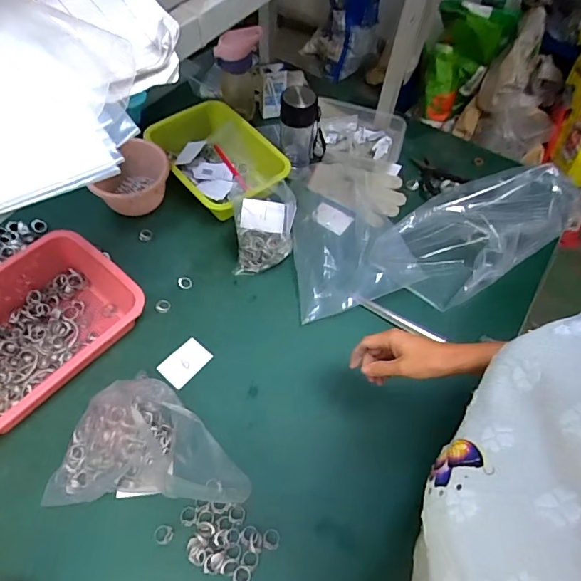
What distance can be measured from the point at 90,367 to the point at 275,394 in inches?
11.42

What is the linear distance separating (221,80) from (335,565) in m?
0.988

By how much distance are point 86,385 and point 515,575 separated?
2.022ft

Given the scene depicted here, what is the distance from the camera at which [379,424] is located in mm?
646

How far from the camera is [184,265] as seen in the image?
31.19 inches

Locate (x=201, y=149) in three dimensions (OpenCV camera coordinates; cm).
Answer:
(-19.2, -30.2, 93.7)

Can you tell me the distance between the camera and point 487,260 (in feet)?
2.482

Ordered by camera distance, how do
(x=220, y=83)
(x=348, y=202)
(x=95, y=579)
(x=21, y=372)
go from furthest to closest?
(x=220, y=83) → (x=348, y=202) → (x=21, y=372) → (x=95, y=579)

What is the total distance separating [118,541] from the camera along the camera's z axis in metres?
0.562

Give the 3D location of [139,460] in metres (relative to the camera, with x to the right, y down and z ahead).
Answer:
(-0.209, 0.235, 0.603)

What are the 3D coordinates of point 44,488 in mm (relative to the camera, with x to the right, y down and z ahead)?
(-334, 270, 593)

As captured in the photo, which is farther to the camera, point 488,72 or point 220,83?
point 488,72

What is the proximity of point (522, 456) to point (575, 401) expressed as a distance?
0.144 feet

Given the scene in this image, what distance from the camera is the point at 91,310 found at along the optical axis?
740 mm

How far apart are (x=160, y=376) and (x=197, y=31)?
1.594ft

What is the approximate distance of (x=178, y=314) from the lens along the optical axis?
29.25 inches

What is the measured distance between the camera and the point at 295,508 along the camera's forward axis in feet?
1.924

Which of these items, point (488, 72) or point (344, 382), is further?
point (488, 72)

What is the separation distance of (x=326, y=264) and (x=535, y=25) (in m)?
1.366

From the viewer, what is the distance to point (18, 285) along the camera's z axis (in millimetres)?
742

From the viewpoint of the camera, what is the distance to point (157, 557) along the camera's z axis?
558 millimetres

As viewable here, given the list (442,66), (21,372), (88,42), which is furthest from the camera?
(442,66)

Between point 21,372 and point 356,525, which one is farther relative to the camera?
point 21,372
